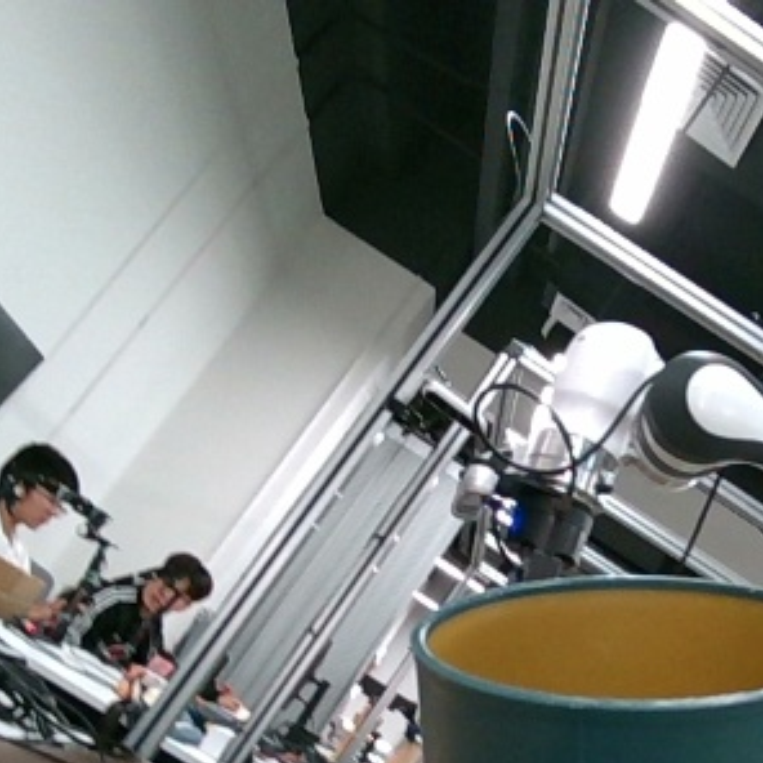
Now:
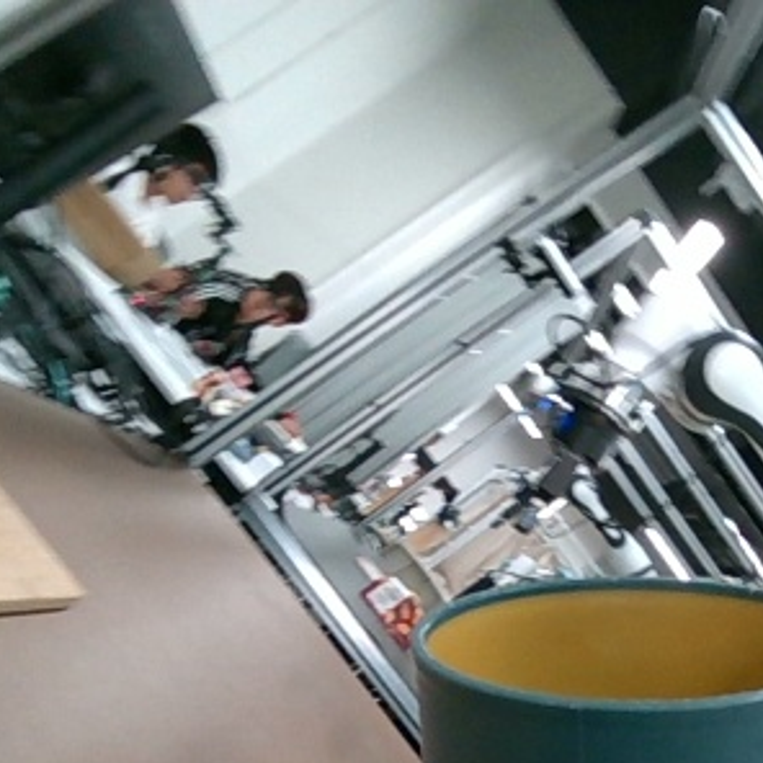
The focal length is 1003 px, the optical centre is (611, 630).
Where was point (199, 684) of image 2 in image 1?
out of view
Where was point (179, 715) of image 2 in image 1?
out of view
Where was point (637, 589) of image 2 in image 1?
moved
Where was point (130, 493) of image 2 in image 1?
out of view
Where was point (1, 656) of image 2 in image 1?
out of view
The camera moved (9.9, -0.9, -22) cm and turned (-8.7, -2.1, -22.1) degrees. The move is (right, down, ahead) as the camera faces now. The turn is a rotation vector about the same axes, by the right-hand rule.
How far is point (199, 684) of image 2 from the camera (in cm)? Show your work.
In image 1: out of view, so can't triangulate
Estimated depth: about 98.1 cm
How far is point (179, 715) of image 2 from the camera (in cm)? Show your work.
In image 1: out of view, so can't triangulate
Estimated depth: about 87.2 cm
